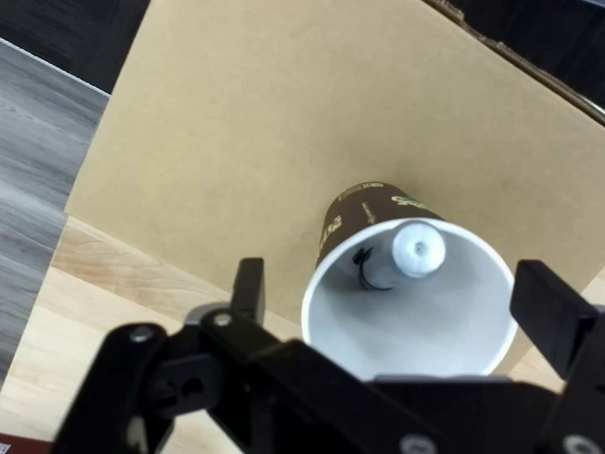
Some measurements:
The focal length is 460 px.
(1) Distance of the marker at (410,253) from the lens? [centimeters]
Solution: 14.8 centimeters.
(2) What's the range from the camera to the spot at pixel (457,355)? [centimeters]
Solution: 21.2 centimeters.
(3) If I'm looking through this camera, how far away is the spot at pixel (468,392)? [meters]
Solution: 0.092 meters.
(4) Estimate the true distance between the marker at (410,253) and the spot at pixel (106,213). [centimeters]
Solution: 20.5 centimeters.
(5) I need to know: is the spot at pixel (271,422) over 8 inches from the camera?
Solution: No.
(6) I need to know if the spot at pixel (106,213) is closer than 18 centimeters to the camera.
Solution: No.
